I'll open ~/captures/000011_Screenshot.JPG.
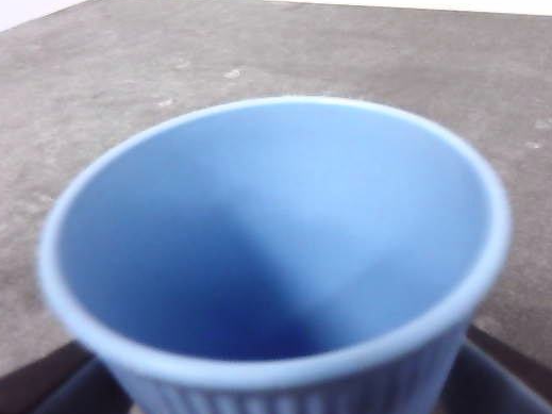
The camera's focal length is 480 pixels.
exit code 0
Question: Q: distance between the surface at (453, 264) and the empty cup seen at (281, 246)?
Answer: 5.4 centimeters.

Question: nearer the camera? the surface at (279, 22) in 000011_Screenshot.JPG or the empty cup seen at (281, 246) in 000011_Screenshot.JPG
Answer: The empty cup seen at (281, 246) in 000011_Screenshot.JPG.

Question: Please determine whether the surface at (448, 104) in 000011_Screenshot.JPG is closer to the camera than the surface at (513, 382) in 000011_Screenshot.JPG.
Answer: No.

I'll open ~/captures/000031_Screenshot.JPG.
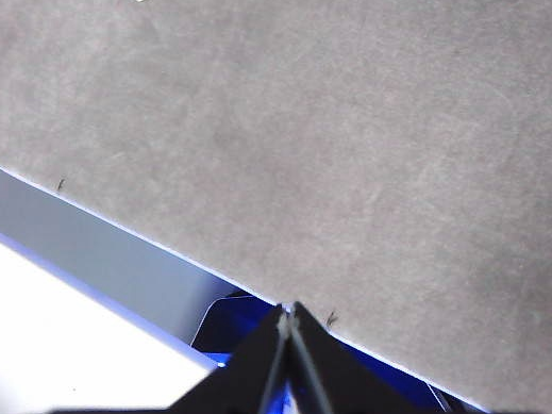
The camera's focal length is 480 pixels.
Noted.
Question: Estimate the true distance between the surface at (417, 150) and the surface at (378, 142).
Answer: 2.3 centimeters.

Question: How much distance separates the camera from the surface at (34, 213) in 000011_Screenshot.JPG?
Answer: 29.8 centimeters.

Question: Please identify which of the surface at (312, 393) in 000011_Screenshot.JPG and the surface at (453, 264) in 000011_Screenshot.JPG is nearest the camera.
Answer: The surface at (312, 393) in 000011_Screenshot.JPG.

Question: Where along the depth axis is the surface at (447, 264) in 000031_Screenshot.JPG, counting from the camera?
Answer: 25.0 centimeters.

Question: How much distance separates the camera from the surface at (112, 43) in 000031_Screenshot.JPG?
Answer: 36.3 centimeters.

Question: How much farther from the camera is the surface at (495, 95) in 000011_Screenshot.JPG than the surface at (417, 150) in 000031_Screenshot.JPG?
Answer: 7.8 centimeters.

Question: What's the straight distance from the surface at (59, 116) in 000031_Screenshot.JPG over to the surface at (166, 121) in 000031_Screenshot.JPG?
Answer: 9.5 centimeters.

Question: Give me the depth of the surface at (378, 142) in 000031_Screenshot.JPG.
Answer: 27.7 centimeters.

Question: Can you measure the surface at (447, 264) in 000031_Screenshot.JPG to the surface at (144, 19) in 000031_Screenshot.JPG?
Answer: 27.1 centimeters.

